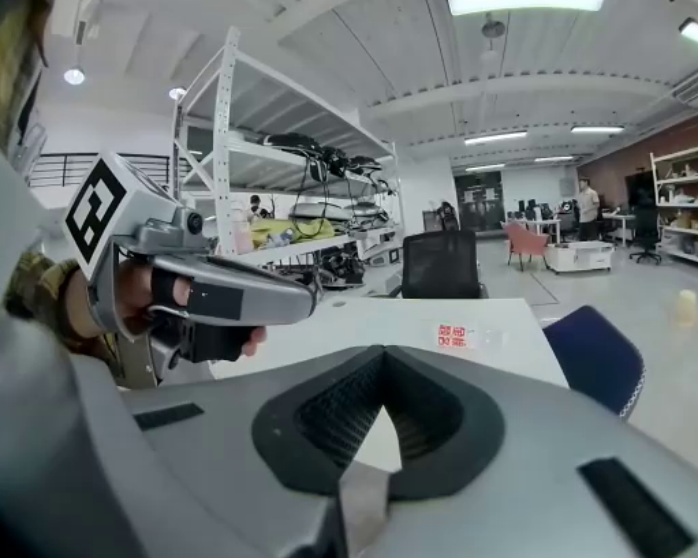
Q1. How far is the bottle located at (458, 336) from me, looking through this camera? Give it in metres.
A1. 0.43 m

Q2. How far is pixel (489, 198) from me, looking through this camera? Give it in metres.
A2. 4.24 m

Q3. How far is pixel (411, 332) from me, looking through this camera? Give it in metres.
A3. 0.58 m

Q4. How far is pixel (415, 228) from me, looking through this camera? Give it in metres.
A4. 5.22 m

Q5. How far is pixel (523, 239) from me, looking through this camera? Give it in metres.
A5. 2.67 m

